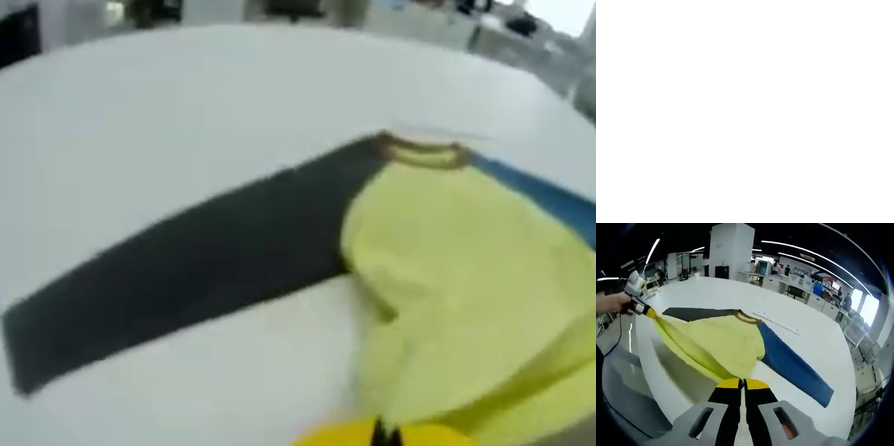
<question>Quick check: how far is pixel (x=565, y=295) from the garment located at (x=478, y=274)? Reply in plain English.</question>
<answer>Pixel (x=565, y=295) and the garment located at (x=478, y=274) are 10.5 centimetres apart.</answer>
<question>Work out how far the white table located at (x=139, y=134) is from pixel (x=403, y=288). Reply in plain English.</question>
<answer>Pixel (x=403, y=288) lies at a distance from the white table located at (x=139, y=134) of about 38.2 centimetres.</answer>
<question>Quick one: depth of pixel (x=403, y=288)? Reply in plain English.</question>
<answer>The range from the camera to pixel (x=403, y=288) is 26.9 centimetres.</answer>
